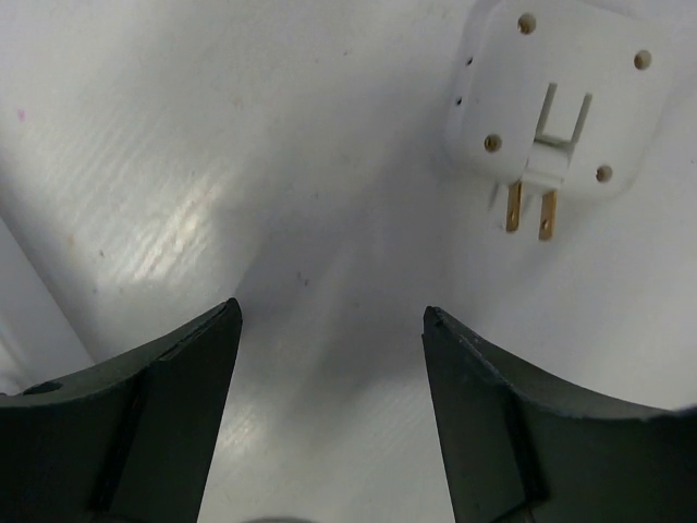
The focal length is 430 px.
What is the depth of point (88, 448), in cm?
6.4
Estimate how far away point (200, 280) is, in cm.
14.9
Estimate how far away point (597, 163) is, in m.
0.143
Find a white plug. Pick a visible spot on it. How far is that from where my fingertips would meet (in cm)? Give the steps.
Where the fingertips would meet: at (329, 315), depth ~ 14.9 cm
White plug: at (562, 87), depth ~ 13.7 cm
Ahead = object depth - fingertip depth = 13.7 - 14.9 = -1.2 cm
Right of the fingertips ~ 7.6 cm
Down from the fingertips ~ -7.5 cm
Distance = sqrt(ahead**2 + right**2 + down**2) = sqrt((-1.2)**2 + 7.6**2 + (-7.5)**2) = 10.7 cm
